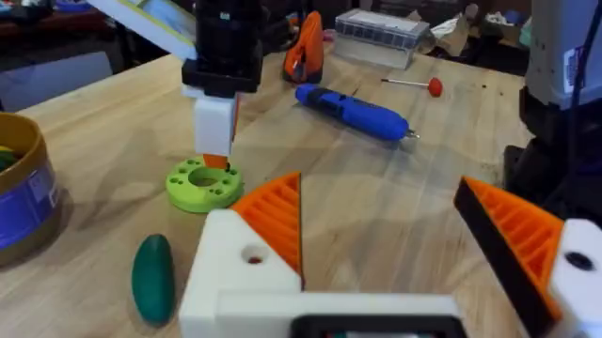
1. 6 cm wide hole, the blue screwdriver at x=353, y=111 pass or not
Yes.
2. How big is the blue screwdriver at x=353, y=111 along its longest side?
Somewhere around 22.0 cm.
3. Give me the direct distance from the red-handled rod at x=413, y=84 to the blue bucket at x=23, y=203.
Around 68.8 cm, point to point.
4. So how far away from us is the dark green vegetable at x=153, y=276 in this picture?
Estimated at 28.8 cm.
